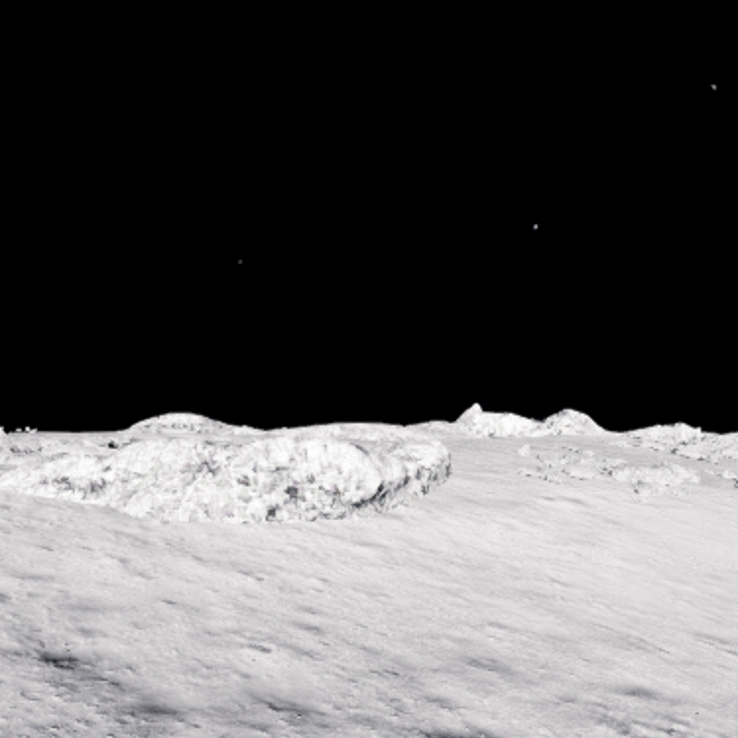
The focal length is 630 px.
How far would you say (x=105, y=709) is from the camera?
7539 mm

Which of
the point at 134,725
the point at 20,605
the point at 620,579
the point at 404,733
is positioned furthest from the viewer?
the point at 620,579

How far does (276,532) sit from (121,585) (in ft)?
18.7

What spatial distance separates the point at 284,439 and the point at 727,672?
13084 millimetres

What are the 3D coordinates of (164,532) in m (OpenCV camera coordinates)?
(-5.42, 4.53, 16.77)

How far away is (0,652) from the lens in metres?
9.01

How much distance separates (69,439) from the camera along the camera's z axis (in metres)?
26.3

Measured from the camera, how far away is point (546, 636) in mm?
12307

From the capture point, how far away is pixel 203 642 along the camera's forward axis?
33.2 feet

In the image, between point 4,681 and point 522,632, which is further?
point 522,632

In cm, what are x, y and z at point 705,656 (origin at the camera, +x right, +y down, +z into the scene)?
(726, 625, 1232)

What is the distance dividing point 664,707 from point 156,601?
9.44 metres

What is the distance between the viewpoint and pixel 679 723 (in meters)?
9.24

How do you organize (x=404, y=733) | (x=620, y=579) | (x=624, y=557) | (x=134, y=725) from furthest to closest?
(x=624, y=557)
(x=620, y=579)
(x=404, y=733)
(x=134, y=725)

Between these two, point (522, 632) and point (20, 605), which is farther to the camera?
point (522, 632)

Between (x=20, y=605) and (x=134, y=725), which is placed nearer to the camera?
(x=134, y=725)

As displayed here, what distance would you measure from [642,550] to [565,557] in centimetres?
323

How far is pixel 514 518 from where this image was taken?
837 inches

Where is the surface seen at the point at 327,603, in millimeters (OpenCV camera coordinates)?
(-856, 5066, 12849)

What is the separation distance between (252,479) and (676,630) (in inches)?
473

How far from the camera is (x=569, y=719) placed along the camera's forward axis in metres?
8.88

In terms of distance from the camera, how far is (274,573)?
14400mm

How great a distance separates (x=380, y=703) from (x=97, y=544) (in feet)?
30.8
